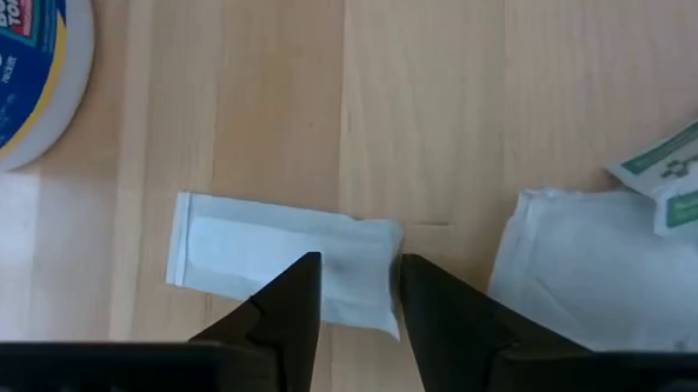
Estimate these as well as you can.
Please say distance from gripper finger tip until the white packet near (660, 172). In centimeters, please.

Approx. 7.3 cm

